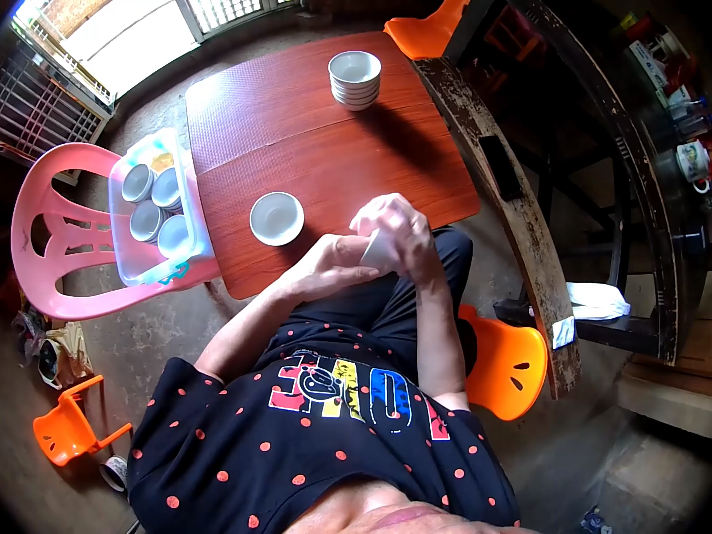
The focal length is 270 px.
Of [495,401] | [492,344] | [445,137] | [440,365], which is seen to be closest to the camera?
[440,365]

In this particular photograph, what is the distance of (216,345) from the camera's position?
13.31 inches

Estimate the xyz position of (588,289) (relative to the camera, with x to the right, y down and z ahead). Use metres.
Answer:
(0.712, 0.069, 0.608)

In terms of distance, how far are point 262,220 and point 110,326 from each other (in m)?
1.246

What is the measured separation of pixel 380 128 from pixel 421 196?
0.182m

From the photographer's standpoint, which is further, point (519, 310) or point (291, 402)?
point (519, 310)

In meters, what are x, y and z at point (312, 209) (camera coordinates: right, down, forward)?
(-0.088, -0.116, 0.539)

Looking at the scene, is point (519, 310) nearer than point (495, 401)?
No

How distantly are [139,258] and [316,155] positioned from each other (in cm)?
49.4

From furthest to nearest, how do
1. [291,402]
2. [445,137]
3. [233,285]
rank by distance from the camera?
[445,137] > [233,285] > [291,402]

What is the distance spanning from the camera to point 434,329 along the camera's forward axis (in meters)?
0.366

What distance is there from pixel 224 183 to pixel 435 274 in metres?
0.466

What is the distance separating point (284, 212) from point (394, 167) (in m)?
0.250

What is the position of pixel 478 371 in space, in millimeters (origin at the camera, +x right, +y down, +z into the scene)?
(399, 339, 783)

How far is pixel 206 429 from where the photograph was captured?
0.183 metres

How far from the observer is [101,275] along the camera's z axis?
0.970 meters

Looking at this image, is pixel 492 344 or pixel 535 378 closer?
pixel 535 378

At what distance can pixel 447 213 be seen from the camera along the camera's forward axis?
0.565 meters

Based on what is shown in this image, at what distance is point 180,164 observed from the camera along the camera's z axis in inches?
18.08

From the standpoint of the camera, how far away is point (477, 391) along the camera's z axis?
0.760m

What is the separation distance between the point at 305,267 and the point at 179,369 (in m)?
0.202

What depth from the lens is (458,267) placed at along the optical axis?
20.36 inches

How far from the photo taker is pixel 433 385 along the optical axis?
38.2 cm
